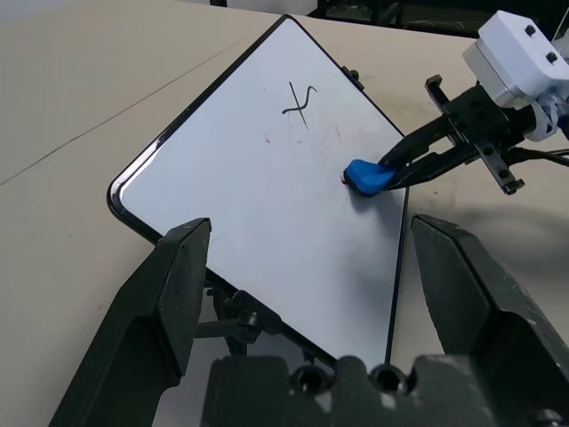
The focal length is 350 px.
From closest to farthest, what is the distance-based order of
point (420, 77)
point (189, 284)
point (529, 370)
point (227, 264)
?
point (529, 370), point (189, 284), point (227, 264), point (420, 77)

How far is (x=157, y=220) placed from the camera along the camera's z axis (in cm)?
16.8

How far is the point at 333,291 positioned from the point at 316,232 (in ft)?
0.132

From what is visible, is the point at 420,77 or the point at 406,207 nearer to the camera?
the point at 406,207

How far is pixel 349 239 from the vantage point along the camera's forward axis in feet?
0.839

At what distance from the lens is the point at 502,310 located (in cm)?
7.2

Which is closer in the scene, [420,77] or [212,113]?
[212,113]

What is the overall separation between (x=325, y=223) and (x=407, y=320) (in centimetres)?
9.2

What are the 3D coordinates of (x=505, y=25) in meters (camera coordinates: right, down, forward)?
(0.129, -0.112, 0.206)

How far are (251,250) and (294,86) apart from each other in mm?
161

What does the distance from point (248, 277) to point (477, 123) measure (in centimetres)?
19.5

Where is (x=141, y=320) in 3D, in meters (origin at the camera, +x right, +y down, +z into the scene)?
(-0.032, 0.024, 0.078)

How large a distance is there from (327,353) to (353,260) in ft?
0.236

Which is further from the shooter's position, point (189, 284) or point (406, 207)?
point (406, 207)

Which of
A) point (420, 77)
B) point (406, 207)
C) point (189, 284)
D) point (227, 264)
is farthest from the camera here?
point (420, 77)

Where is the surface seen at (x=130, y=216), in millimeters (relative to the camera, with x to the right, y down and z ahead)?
(-72, 1, 160)

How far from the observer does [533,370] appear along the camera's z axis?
66 millimetres

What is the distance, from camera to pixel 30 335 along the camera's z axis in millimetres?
239

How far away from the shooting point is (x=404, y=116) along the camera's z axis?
1.507ft

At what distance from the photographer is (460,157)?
0.847 feet

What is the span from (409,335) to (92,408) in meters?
0.224

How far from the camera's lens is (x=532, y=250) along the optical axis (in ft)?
0.975

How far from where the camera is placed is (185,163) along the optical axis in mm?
191
